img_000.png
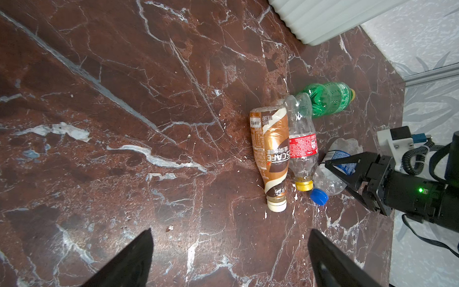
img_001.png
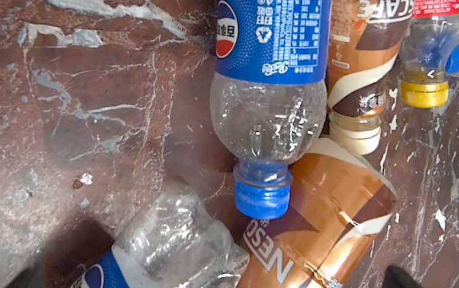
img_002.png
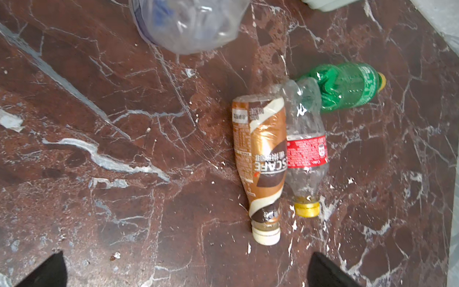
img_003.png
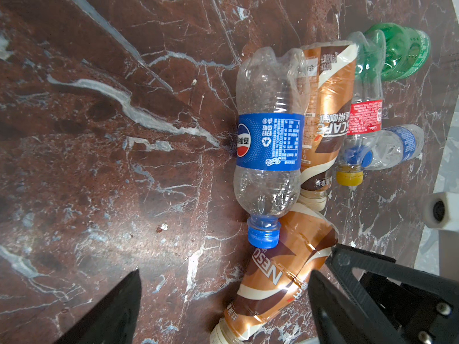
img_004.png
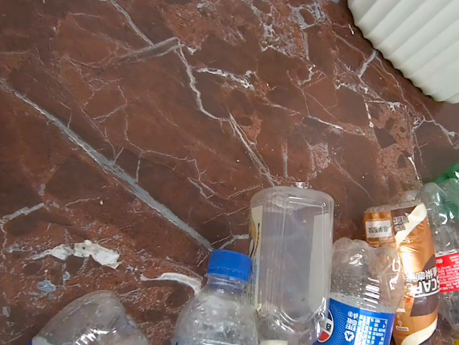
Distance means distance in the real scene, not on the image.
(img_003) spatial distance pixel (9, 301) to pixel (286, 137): 21.5 centimeters
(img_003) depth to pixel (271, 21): 20.1 centimeters
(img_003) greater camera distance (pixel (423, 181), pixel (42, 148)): pixel (423, 181)
